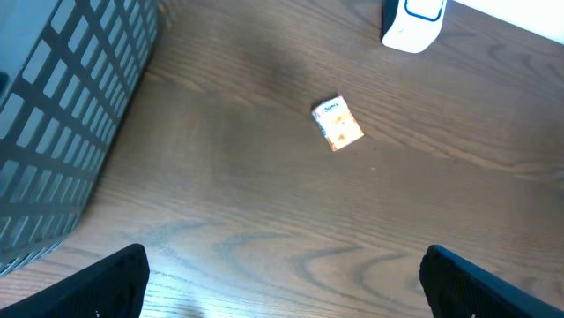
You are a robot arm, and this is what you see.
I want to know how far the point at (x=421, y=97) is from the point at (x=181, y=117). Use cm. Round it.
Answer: roughly 42 centimeters
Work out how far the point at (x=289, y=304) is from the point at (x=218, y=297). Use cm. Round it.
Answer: roughly 10 centimeters
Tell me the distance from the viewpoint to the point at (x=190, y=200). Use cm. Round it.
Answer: roughly 40 centimeters
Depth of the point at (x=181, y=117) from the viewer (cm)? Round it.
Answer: roughly 42 centimeters
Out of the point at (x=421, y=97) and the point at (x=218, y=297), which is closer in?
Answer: the point at (x=218, y=297)
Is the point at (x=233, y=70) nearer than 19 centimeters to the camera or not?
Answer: no
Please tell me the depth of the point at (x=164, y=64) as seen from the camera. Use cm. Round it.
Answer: roughly 42 centimeters
